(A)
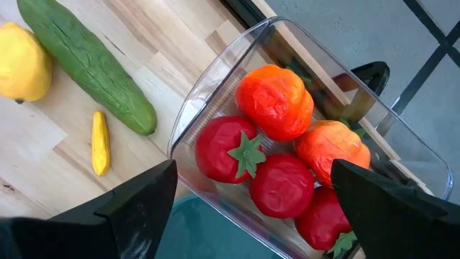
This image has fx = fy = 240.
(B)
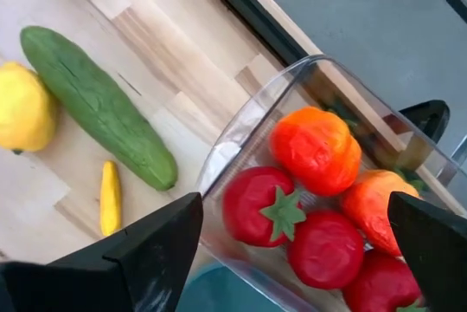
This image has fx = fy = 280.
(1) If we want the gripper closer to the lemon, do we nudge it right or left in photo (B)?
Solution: Left
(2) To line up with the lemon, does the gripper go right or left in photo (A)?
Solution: Left
